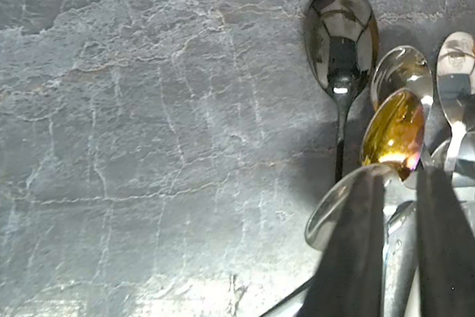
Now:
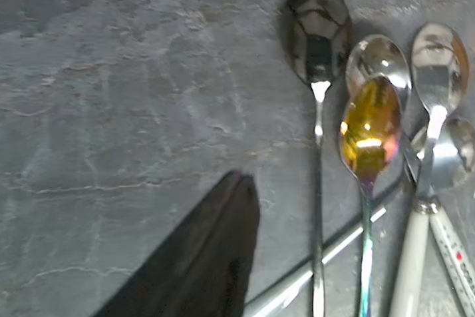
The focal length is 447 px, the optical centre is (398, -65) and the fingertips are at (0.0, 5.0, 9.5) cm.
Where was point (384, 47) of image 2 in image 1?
[415, 62]
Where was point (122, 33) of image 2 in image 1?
[136, 33]
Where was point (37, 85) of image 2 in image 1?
[42, 87]
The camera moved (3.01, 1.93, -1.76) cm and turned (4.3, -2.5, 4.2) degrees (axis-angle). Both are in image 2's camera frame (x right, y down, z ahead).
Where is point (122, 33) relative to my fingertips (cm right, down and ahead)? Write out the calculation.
Match in image 1: (136, 33)
Lens distortion: small
With the camera's turn undone = (136, 33) rotated by (-4.3, 2.5, -4.2) degrees = (165, 84)
Shift in y = 84 - 33 = 51 px
Pixels from centre = 84 - (-65) = 149 px
Depth = (focal length * move down - pixels from centre * move ahead) / shift = (447 * 1.93 - 149 * (-1.76)) / 51 = (862.71 - (-262.24)) / 51 = 1124.95 / 51 = 22.1 cm
Right of the camera ~ -13.7 cm
Down from the camera ~ 4.5 cm
From the fingertips = (right, down, depth) - fingertips = (-13.7, 4.5, 22.1) - (0.0, 5.0, 9.5) = (-13.7, -0.5, 12.6) cm
Between the fingers? no
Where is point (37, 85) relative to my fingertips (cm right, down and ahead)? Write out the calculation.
Match in image 1: (42, 87)
Lens distortion: small
With the camera's turn undone = (42, 87) rotated by (-4.3, 2.5, -4.2) degrees = (76, 145)
Shift in y = 145 - 85 = 60 px
Pixels from centre = 145 - (-65) = 210 px
Depth = (focal length * move down - pixels from centre * move ahead) / shift = (447 * 1.93 - 210 * (-1.76)) / 60 = (862.71 - (-369.6)) / 60 = 1232.31 / 60 = 20.5 cm
Right of the camera ~ -16.6 cm
Down from the camera ~ 6.4 cm
From the fingertips = (right, down, depth) - fingertips = (-16.6, 6.4, 20.5) - (0.0, 5.0, 9.5) = (-16.6, 1.4, 11.0) cm
Between the fingers? no
